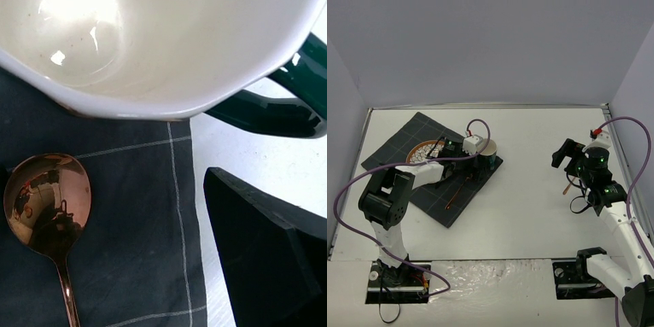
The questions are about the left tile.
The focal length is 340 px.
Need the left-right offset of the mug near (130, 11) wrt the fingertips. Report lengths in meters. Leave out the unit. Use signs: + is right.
+0.011
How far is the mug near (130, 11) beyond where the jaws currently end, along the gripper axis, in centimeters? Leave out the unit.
6.4
